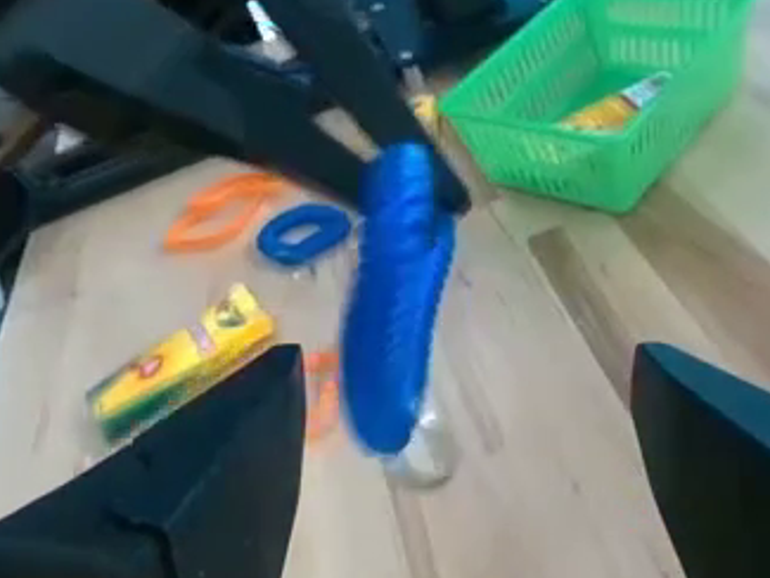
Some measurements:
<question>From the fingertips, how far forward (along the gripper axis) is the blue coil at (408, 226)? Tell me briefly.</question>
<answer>Approx. 1.5 cm.</answer>
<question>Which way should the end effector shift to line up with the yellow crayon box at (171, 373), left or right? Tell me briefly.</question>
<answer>Hmm, left.</answer>
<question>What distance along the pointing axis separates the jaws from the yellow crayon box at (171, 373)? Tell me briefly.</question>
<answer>Around 23.0 cm to go.</answer>
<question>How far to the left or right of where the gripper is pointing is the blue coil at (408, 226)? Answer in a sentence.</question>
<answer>It comes to 1.1 cm left.</answer>
